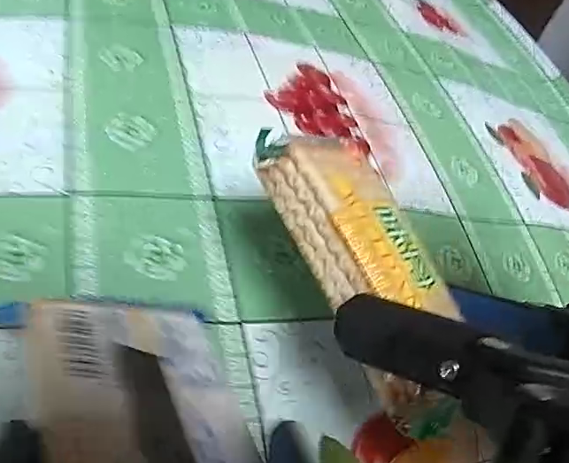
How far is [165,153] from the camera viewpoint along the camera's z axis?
0.229 metres

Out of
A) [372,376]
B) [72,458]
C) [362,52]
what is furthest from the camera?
[362,52]

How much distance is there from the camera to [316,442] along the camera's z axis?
17.4 centimetres

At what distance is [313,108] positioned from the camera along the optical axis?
0.960ft

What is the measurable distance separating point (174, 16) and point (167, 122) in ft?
0.338

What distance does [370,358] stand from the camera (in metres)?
0.144

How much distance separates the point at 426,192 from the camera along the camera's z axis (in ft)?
0.938

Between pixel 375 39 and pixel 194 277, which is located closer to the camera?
pixel 194 277

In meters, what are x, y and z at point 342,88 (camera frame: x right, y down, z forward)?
(0.037, -0.085, 0.319)

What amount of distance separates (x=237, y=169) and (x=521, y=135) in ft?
0.865

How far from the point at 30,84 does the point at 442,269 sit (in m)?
0.211

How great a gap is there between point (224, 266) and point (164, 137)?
0.070m

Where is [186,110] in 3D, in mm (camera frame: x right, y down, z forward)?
(-45, -58, 252)

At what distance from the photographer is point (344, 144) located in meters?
0.188

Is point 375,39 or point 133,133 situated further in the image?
point 375,39

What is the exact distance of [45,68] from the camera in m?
0.237

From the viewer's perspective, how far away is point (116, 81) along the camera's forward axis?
0.249 metres

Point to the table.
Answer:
[85, 87]
